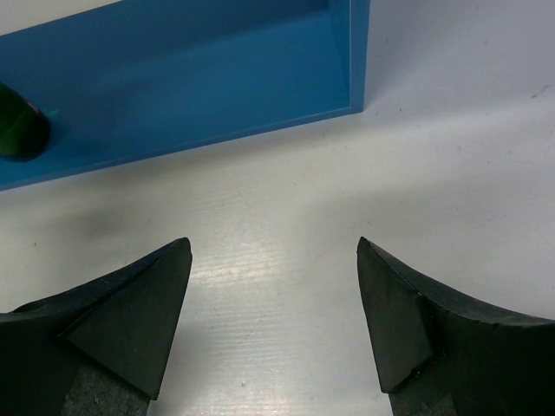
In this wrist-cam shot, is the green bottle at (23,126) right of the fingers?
No

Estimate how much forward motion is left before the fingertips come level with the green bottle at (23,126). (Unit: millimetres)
Roughly 184 mm ahead of the tips.

